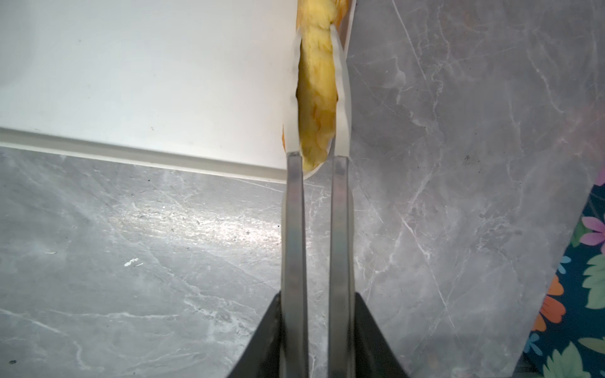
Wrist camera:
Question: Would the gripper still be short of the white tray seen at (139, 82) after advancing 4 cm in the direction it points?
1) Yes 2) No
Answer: 1

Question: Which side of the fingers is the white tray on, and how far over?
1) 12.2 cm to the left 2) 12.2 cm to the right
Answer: 1

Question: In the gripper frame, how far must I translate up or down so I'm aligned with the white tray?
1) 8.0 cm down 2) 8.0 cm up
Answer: 2

